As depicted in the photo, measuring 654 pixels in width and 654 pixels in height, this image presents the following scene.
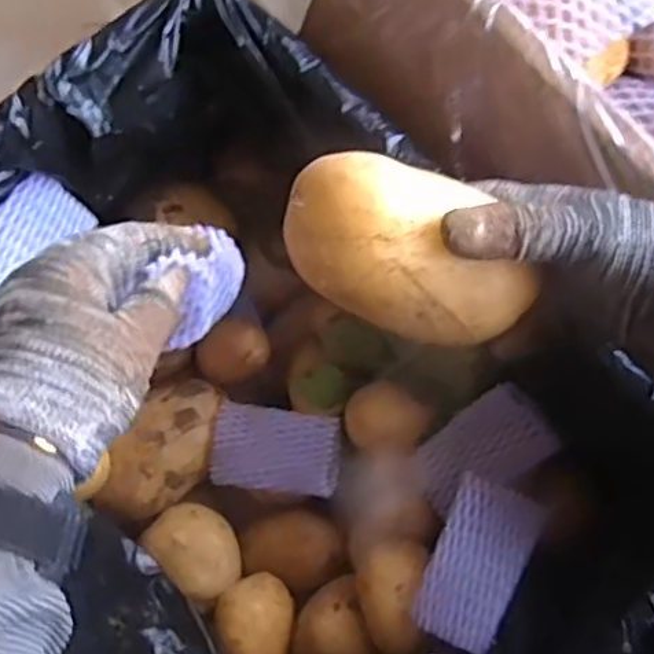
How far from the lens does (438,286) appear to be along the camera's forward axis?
1.068ft

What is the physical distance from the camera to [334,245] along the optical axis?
1.059 ft

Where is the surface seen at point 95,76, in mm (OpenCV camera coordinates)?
(-144, -160, 499)

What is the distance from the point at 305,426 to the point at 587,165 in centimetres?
27.5

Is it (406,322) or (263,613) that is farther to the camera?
(263,613)

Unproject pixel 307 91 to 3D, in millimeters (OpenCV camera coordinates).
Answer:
(-11, -151, 487)

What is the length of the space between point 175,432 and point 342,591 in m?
0.171

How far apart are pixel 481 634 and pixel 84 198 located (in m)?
0.387

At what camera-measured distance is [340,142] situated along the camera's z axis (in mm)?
489

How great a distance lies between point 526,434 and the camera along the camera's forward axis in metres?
0.510

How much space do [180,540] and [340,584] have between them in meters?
0.123

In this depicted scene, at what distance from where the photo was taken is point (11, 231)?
524mm

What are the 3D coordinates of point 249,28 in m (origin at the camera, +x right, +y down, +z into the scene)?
(-0.047, -0.192, 0.489)

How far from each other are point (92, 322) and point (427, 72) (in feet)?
0.861

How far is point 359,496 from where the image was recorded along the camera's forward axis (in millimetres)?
596

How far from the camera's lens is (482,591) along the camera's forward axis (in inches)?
19.02

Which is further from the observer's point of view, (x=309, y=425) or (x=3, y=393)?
(x=309, y=425)

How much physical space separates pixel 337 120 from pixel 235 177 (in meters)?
0.216

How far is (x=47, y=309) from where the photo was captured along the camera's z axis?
1.060 feet

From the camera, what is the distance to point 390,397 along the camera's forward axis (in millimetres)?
547
